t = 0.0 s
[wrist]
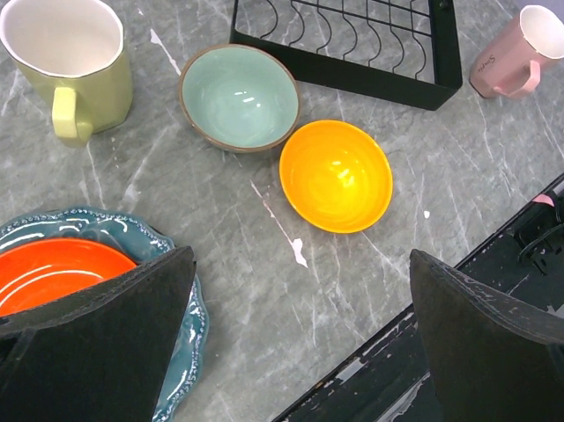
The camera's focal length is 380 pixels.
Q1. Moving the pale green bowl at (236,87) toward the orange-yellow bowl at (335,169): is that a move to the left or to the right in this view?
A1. right

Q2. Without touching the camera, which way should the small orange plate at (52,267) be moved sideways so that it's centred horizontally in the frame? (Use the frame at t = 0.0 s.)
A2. right

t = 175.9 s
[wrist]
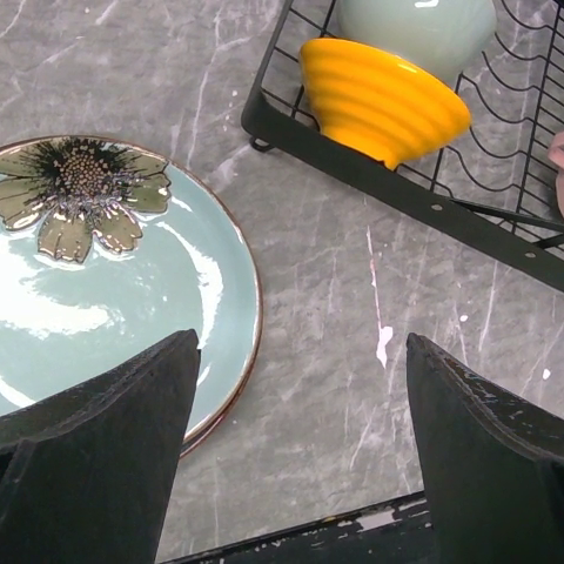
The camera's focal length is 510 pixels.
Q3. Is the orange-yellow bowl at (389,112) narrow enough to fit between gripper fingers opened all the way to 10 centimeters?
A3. yep

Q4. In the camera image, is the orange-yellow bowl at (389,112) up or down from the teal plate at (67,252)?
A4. up

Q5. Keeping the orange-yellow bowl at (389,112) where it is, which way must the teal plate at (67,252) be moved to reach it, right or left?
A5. right

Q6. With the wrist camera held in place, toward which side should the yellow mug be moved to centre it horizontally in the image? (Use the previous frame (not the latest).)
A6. right

